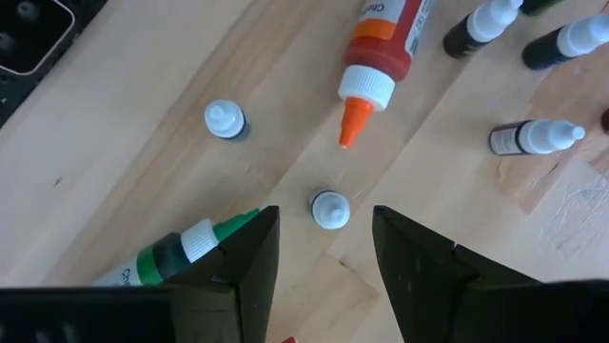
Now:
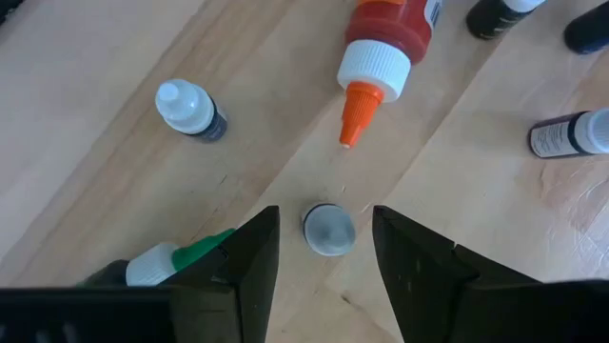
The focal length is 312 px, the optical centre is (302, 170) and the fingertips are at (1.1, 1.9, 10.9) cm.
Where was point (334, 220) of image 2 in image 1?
[335, 203]
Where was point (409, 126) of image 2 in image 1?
[395, 127]
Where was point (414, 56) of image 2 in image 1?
[397, 77]
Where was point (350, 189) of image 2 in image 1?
[347, 177]
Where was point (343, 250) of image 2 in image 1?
[341, 224]
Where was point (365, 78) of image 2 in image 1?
[359, 95]
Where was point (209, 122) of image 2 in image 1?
[241, 129]
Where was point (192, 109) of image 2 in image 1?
[231, 122]
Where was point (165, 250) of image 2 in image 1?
[208, 224]
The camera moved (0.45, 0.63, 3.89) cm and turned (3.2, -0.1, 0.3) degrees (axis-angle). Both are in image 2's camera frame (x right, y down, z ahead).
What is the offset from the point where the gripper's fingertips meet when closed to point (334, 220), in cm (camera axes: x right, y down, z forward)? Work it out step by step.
Same point in image 1: (335, 203)
Lens distortion: small
With the camera's turn undone = (335, 203) rotated by (-3.2, 0.1, -0.3) degrees = (336, 221)
Disparity in x = 336 − 334 = 2 px, too small to triangulate
Depth ≈ 11.0 cm
Right of the camera = (x − centre x) × depth ÷ focal length = (334 − 302) × 11.0 ÷ 312 = 1.1 cm
Down from the camera = (y − centre y) × depth ÷ focal length = (220 − 170) × 11.0 ÷ 312 = 1.8 cm
Offset = (right, down, depth) − fingertips = (1.1, 1.8, 11.0) − (1.1, 1.9, 10.9) = (0.0, -0.1, 0.1) cm
If I closed now, would that point be between the fingertips? yes
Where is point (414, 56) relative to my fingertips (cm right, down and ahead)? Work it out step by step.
Same point in image 1: (397, 77)
Lens distortion: small
With the camera's turn undone = (397, 77) rotated by (-3.2, 0.1, -0.3) degrees = (396, 95)
Disparity in y = 95 − 56 = 39 px
Pixels from centre = 95 − 170 = -75 px
Depth = (focal length × move down − pixels from centre × move ahead) ÷ disparity = (312 × 0.63 − (-75) × 3.89) ÷ 39 = (196.56 − (-291.75)) ÷ 39 = 488.31 ÷ 39 = 12.5 cm
Right of the camera = (x − centre x) × depth ÷ focal length = (414 − 302) × 12.5 ÷ 312 = 4.5 cm
Down from the camera = (y − centre y) × depth ÷ focal length = (56 − 170) × 12.5 ÷ 312 = -4.6 cm
Offset = (right, down, depth) − fingertips = (4.5, -4.6, 12.5) − (1.1, 1.9, 10.9) = (3.4, -6.5, 1.6) cm
If I closed now, would that point be between the fingertips? no
